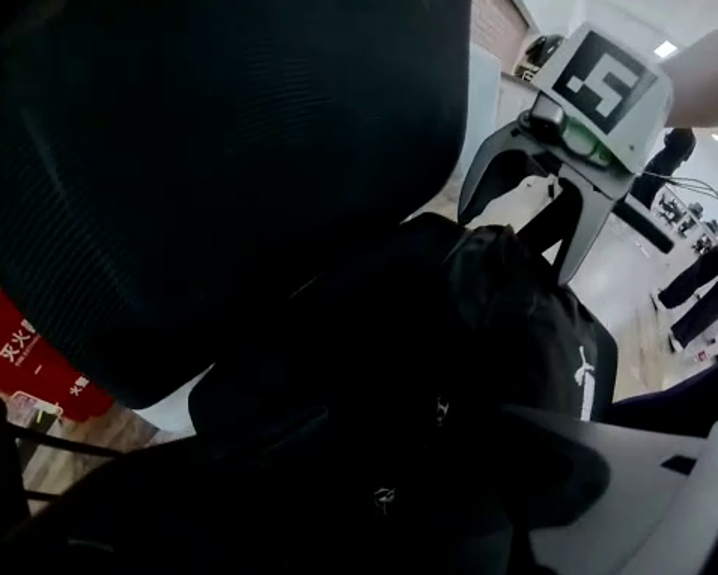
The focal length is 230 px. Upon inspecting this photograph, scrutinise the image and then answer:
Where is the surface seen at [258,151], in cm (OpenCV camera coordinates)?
(-7.5, -9.7, 14.9)

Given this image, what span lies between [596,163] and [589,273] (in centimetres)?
185.7

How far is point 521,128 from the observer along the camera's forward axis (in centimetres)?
13.7

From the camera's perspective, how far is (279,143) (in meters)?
0.15

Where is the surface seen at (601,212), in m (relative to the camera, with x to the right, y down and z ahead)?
(0.168, -0.057, 0.102)

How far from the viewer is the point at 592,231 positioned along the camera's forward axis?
0.356 ft

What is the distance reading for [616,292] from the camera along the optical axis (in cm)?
101.6

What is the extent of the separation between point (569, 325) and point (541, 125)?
0.684ft

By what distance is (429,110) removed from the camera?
7.81 inches

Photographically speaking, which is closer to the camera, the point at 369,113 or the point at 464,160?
the point at 369,113

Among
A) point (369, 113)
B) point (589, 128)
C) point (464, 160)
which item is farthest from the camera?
point (464, 160)

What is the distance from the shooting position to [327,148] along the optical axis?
178mm

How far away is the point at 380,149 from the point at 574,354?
291 mm

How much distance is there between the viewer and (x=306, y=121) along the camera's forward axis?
0.504 feet

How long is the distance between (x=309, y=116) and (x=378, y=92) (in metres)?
0.07

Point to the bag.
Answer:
[526,322]

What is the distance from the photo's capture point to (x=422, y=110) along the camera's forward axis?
0.19m

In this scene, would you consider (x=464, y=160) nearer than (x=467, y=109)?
No
